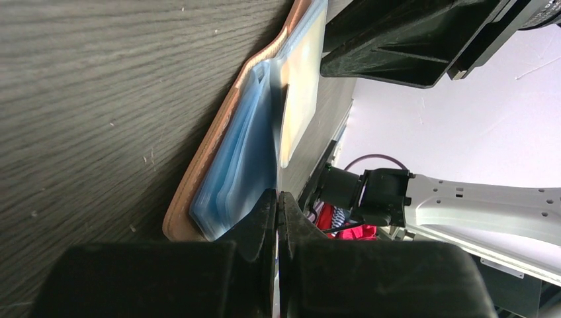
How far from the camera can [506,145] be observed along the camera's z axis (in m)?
0.630

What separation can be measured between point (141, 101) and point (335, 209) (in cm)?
46.0

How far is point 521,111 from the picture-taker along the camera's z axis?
0.587 metres

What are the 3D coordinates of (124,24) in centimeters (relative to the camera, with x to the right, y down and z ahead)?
(-3.4, -2.9, 6.1)

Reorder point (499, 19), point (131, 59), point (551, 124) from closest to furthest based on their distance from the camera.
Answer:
point (131, 59)
point (499, 19)
point (551, 124)

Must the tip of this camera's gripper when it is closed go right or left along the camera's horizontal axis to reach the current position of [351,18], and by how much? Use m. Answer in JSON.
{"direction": "right", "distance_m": 0.049}

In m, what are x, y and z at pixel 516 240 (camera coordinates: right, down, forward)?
(0.581, 0.195, 0.695)

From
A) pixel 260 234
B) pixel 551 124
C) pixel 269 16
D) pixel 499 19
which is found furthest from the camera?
pixel 551 124

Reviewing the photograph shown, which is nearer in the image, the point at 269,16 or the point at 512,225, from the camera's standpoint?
the point at 269,16

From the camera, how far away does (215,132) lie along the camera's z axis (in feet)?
0.336

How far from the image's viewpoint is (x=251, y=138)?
0.375 ft

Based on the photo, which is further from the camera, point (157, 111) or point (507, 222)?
point (507, 222)

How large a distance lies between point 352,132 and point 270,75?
2.177 feet

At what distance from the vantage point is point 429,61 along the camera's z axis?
18.9cm

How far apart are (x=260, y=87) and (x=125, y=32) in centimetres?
6.2

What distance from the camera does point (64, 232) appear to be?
0.064 meters

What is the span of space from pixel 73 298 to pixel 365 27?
0.208m

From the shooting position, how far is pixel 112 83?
6.3 cm

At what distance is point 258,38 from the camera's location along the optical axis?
12.3 cm

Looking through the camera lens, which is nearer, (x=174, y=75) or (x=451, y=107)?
(x=174, y=75)

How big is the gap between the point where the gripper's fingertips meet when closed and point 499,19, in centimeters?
15.8

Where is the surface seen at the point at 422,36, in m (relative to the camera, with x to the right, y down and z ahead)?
(0.088, -0.076, 0.175)

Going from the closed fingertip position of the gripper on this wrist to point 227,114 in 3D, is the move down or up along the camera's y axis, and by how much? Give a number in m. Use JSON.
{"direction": "up", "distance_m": 0.035}

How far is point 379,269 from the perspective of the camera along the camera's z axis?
32 millimetres

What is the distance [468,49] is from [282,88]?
0.449ft

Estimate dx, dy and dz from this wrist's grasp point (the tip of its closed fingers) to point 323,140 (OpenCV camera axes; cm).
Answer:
(6.8, -4.9, 29.2)

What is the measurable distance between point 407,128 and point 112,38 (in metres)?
0.729
